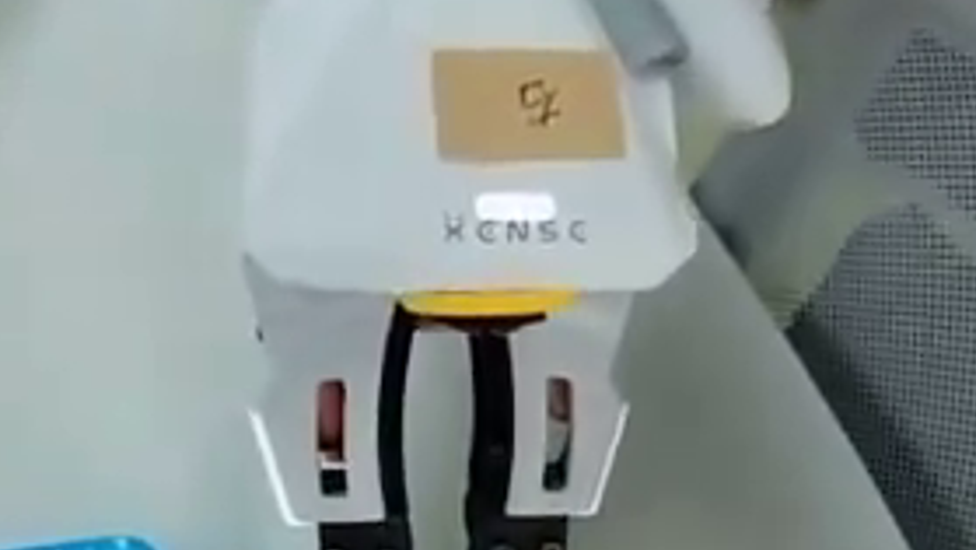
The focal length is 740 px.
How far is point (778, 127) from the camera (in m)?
0.312
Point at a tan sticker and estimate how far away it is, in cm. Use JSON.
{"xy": [526, 106], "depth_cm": 9.6}
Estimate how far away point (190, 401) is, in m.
0.268
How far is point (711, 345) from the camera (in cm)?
28.5
